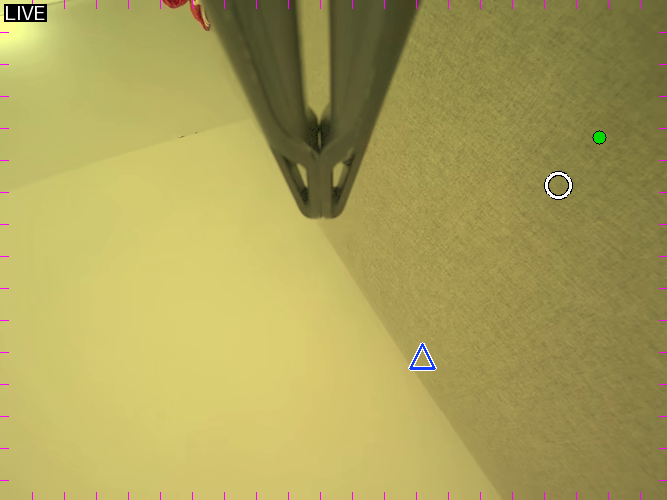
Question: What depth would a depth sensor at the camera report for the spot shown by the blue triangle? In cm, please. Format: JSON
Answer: {"result_cm": 34.1}

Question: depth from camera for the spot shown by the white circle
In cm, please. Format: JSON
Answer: {"result_cm": 16.6}

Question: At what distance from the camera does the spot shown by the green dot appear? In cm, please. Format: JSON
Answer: {"result_cm": 14.6}

